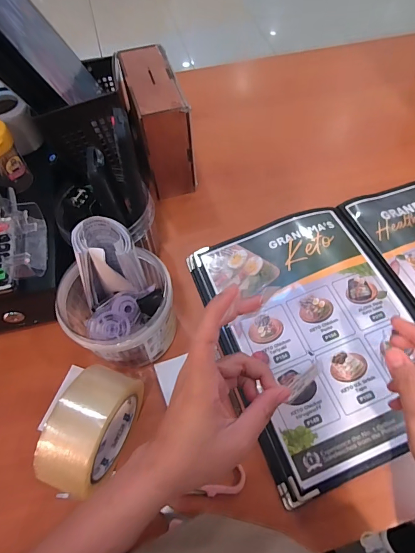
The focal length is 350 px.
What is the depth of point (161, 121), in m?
0.491
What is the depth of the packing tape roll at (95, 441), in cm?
34.1
